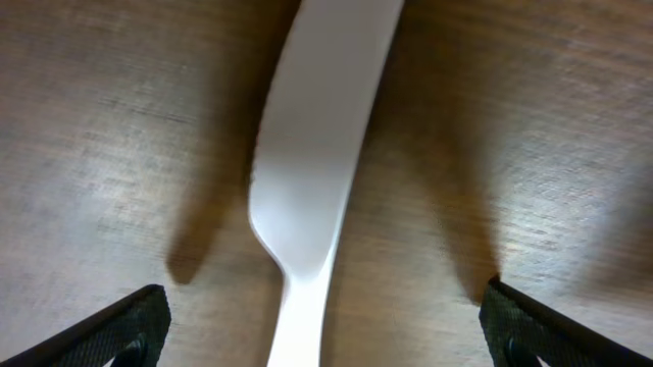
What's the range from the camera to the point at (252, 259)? 9.3 cm
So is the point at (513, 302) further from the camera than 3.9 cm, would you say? yes
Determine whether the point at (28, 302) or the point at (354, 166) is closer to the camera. the point at (354, 166)
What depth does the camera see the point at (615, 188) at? 7.6 cm
